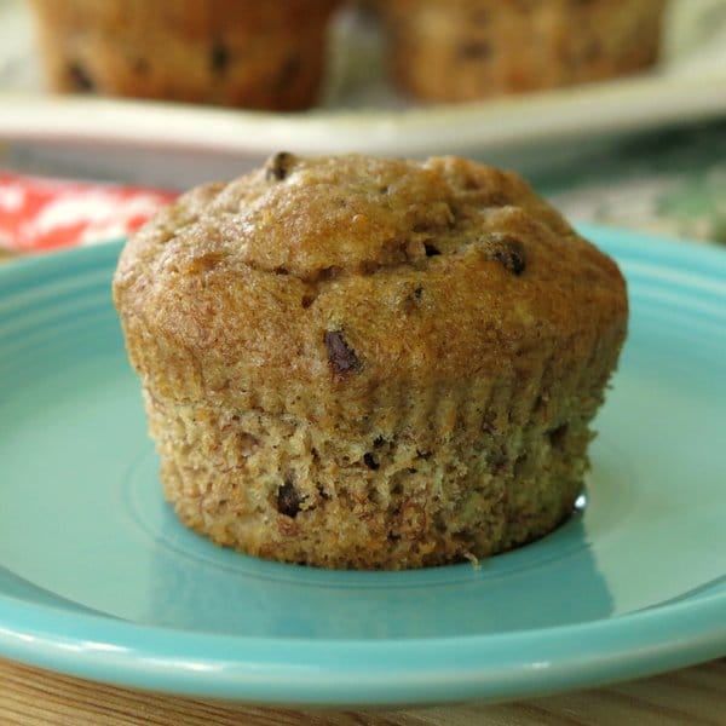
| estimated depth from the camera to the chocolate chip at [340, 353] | 265 mm |
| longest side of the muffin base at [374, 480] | 59 mm |
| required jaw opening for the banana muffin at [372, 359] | 68 mm |
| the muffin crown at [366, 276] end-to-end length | 71 mm |
